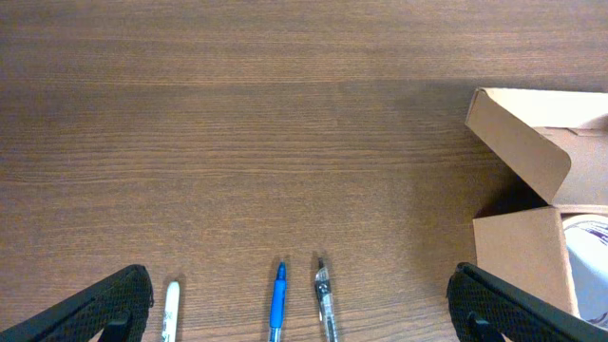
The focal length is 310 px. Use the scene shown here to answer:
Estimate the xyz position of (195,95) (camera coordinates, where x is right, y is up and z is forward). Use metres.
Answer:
(-0.121, 0.084, 0.337)

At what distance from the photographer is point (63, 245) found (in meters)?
0.292

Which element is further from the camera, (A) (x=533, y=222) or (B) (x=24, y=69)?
(B) (x=24, y=69)

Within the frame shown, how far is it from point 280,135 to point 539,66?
1.060 feet

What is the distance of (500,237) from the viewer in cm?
27.8

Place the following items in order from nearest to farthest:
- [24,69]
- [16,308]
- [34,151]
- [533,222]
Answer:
[533,222]
[16,308]
[34,151]
[24,69]

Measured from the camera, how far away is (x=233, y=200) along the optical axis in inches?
12.22

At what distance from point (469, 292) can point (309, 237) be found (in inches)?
8.93

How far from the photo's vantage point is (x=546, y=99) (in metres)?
0.305

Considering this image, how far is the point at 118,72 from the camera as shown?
340 mm

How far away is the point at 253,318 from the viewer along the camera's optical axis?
0.931ft

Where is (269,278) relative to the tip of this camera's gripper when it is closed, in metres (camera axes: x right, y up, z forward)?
(-0.033, -0.068, 0.198)

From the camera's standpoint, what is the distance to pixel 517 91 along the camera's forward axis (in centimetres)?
29.9

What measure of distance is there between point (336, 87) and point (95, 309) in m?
0.316

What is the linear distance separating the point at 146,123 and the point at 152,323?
19.9cm

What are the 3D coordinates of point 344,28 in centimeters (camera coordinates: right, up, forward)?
(4.7, 17.2, 36.8)

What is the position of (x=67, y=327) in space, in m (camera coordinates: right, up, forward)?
(-0.049, -0.032, 0.063)

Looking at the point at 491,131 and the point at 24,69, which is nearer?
the point at 491,131

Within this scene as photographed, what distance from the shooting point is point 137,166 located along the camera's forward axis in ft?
1.032

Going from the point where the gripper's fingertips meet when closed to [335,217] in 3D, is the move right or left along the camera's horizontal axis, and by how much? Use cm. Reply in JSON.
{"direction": "right", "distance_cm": 3.1}

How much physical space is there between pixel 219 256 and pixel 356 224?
0.451ft

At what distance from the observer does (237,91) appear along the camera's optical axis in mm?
341

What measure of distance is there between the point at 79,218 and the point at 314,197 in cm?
23.2

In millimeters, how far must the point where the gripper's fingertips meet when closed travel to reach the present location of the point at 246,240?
216

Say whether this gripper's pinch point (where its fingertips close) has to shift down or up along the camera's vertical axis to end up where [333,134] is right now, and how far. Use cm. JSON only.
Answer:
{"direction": "up", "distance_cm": 7.4}

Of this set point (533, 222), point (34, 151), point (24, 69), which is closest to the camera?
point (533, 222)

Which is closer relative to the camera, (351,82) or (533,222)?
(533,222)
